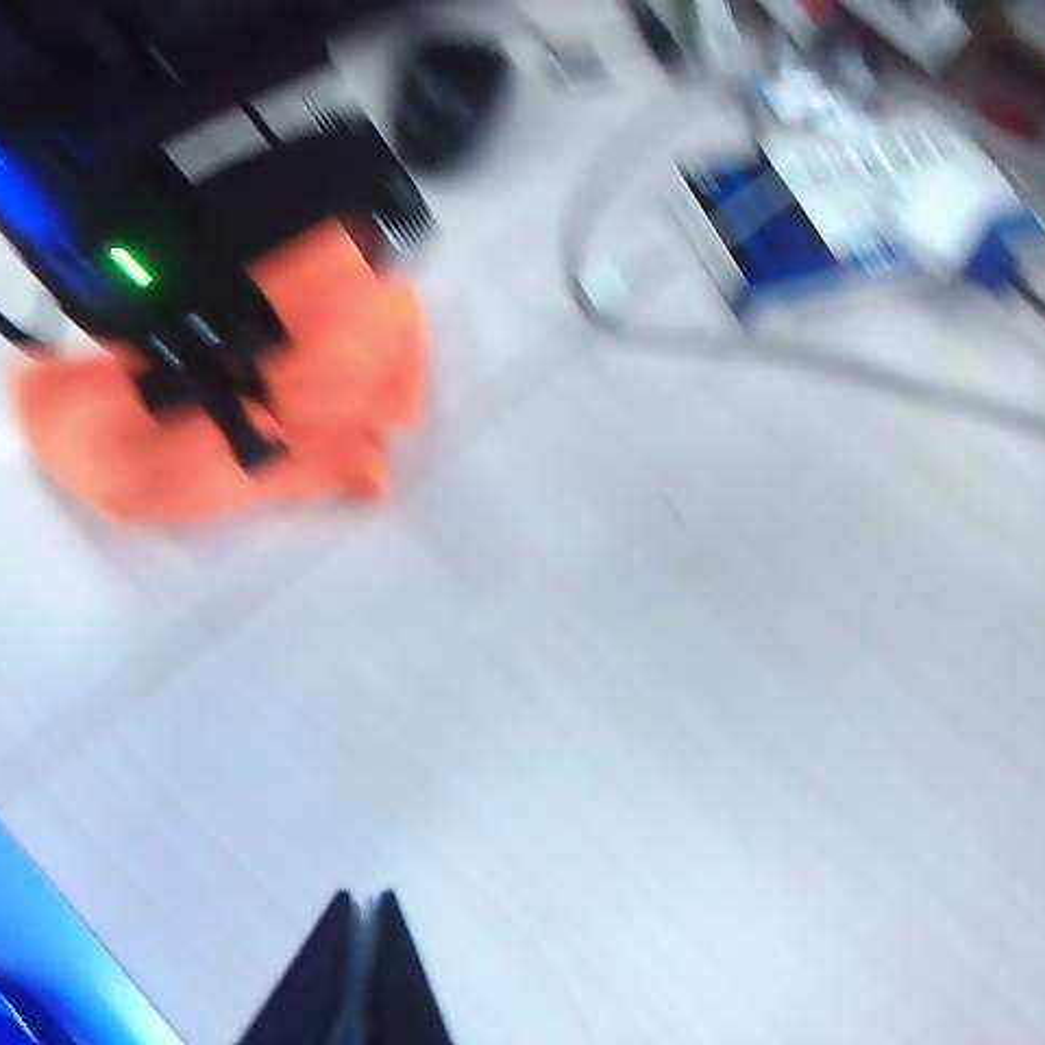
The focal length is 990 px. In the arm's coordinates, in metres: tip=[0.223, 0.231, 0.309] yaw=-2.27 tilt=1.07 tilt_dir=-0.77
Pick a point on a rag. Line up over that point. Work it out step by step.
Rag: at (347, 360)
Going straight down, the gripper lands at: (320, 1033)
Gap right in the picture ≈ -0.011 m (measured parallel to the ground, though from here the point appears right of the landing spot)
Gap up in the picture ≈ 0.237 m
Picture right, in the arm's axes = (cos(yaw), sin(yaw)) = (cos(-2.27), sin(-2.27)) = (-0.644, -0.765)
Picture up, in the arm's axes = (-sin(yaw), cos(yaw)) = (0.765, -0.644)
Move = gap right * picture right + gap up * picture up = -0.011 * (-0.644, -0.765) + 0.237 * (0.765, -0.644) = (0.188, -0.144) m
Goal = tip + move = (0.223, 0.231) + (0.188, -0.144) = (0.411, 0.087) m
Length of the move = sqrt(0.188^2 + (-0.144)^2) = 0.237 m
Lined up already (within 0.02 m)? 0.237 >= 0.02, so no
